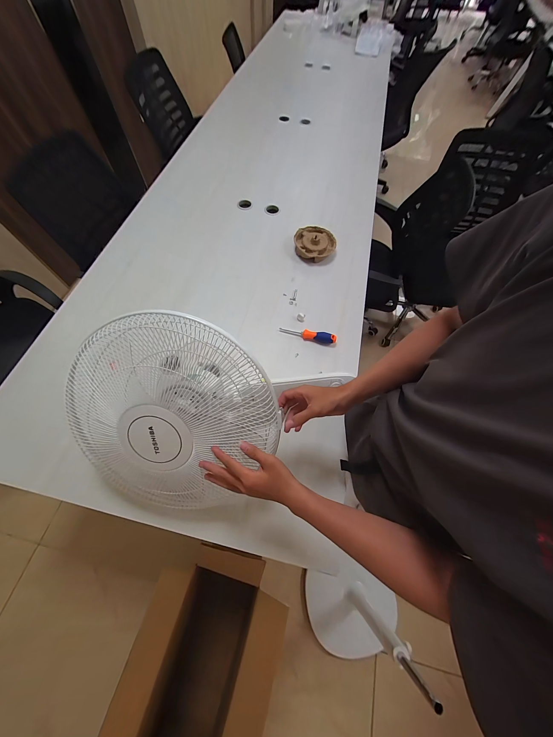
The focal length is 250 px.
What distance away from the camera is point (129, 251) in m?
1.055

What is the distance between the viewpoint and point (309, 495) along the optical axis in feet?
1.335

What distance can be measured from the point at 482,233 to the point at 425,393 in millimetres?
219

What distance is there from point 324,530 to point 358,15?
254.3cm

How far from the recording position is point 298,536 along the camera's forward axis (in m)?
0.602

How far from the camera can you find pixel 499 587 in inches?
8.05

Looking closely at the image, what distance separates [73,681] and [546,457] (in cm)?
184.3

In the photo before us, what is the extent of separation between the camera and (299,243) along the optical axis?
92.2 cm

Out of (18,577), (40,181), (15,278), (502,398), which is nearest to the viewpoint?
(502,398)

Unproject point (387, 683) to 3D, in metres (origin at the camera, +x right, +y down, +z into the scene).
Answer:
(0.553, 1.561, 1.216)

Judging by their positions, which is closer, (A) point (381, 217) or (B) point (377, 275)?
(B) point (377, 275)

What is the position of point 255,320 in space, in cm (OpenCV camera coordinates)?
(-6.8, -15.4, 79.5)

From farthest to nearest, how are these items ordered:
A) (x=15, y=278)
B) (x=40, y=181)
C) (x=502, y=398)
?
1. (x=15, y=278)
2. (x=40, y=181)
3. (x=502, y=398)

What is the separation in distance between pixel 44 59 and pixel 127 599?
7.991ft

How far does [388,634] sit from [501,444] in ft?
3.073

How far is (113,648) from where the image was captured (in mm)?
1142

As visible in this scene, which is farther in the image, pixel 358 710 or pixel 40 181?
pixel 358 710

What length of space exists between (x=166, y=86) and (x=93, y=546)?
7.347ft

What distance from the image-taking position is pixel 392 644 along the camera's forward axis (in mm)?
735

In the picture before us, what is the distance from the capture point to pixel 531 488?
19.2cm

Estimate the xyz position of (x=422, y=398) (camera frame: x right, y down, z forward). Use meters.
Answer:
(0.212, 0.043, 0.355)

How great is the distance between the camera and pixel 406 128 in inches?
64.90
